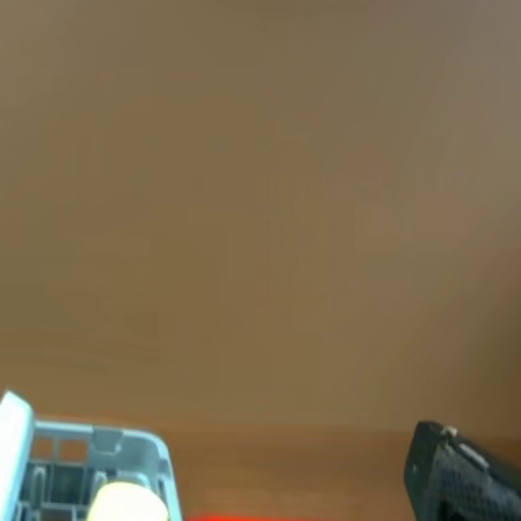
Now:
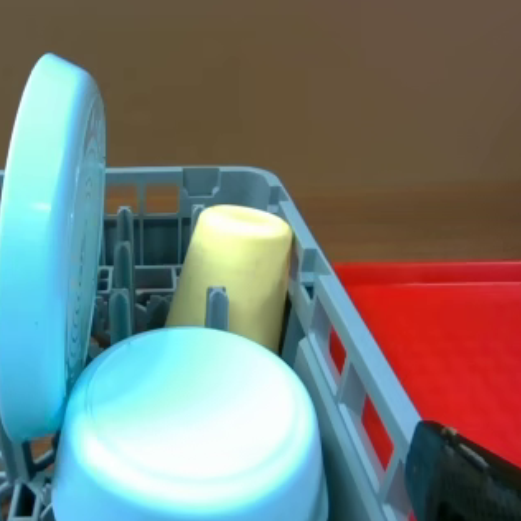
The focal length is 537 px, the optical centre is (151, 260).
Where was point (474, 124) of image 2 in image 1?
[336, 385]
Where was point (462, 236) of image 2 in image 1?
[318, 490]
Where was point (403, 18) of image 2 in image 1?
[283, 302]
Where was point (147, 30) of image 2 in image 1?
[83, 285]
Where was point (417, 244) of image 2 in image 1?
[282, 496]
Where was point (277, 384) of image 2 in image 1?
out of view
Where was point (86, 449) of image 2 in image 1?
out of view
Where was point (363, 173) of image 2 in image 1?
[248, 414]
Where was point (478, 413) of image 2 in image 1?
out of view
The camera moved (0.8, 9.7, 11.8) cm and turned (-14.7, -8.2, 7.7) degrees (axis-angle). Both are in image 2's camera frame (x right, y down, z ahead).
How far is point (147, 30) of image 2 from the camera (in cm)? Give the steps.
Match in image 1: (83, 285)
Lens distortion: small
With the camera's turn undone = (83, 285) rotated by (14.7, 8.2, -7.7) degrees = (154, 150)
Disparity in y = 150 - 30 = 120 px
Pixels from centre = 150 - 260 = -110 px
Depth = (focal length * move down - pixels from centre * move ahead) / disparity = (537 * 9.7 - (-110) * 11.8) / 120 = (5208.9 - (-1298)) / 120 = 6506.9 / 120 = 54.2 cm
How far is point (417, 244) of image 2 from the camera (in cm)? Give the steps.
Match in image 1: (282, 496)
Lens distortion: small
With the camera's turn undone = (282, 496) rotated by (14.7, 8.2, -7.7) degrees = (376, 329)
Disparity in y = 329 - 244 = 85 px
Pixels from centre = 329 - 260 = 69 px
Depth = (focal length * move down - pixels from centre * move ahead) / disparity = (537 * 9.7 - 69 * 11.8) / 85 = (5208.9 - 814.2) / 85 = 4394.7 / 85 = 51.7 cm
